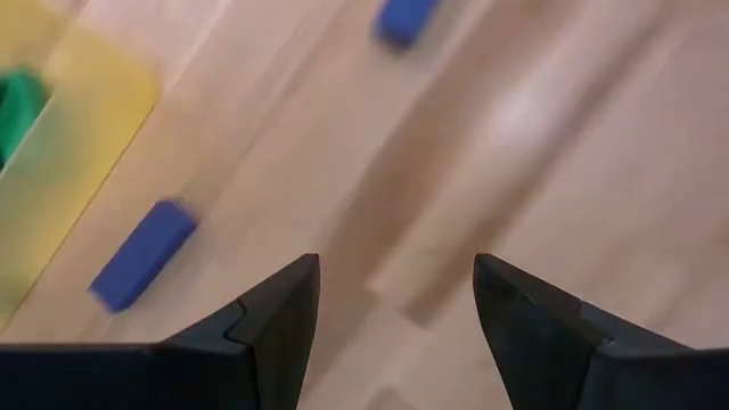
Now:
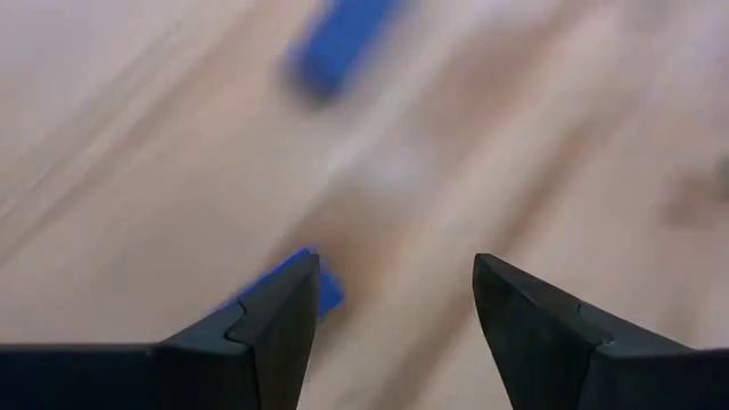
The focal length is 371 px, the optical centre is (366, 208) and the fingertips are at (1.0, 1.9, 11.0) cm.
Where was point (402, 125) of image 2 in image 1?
[456, 65]
